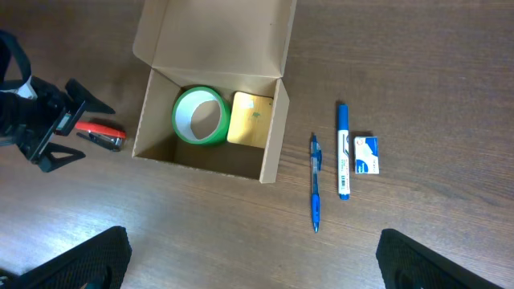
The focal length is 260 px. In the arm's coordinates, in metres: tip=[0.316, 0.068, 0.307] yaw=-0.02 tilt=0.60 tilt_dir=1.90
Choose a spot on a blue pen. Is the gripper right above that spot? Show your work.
Blue pen: at (316, 156)
Where the gripper would land: (302, 192)
Gap right in the picture: about 0.023 m
Gap up in the picture: about 0.054 m
Picture right, in the arm's axes = (cos(yaw), sin(yaw)) = (cos(-0.02), sin(-0.02)) = (1.000, -0.020)
Picture up, in the arm's axes = (-sin(yaw), cos(yaw)) = (0.020, 1.000)
Move = gap right * picture right + gap up * picture up = 0.023 * (1.000, -0.020) + 0.054 * (0.020, 1.000) = (0.024, 0.054) m
Target = tip + move = (0.316, 0.068) + (0.024, 0.054) = (0.340, 0.122) m
Distance to move = sqrt(0.024^2 + 0.054^2) = 0.059 m
Lined up (within 0.02 m)? 0.059 >= 0.02, so no
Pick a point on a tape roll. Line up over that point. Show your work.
Tape roll: at (201, 95)
Where the gripper would land: (302, 192)
Gap right in the picture: about -0.157 m
Gap up in the picture: about 0.155 m
Picture right, in the arm's axes = (cos(yaw), sin(yaw)) = (cos(-0.02), sin(-0.02)) = (1.000, -0.020)
Picture up, in the arm's axes = (-sin(yaw), cos(yaw)) = (0.020, 1.000)
Move = gap right * picture right + gap up * picture up = -0.157 * (1.000, -0.020) + 0.155 * (0.020, 1.000) = (-0.154, 0.158) m
Target = tip + move = (0.316, 0.068) + (-0.154, 0.158) = (0.162, 0.226) m
Distance to move = sqrt((-0.154)^2 + 0.158^2) = 0.221 m
Already lined up (within 0.02 m)? 0.221 >= 0.02, so no
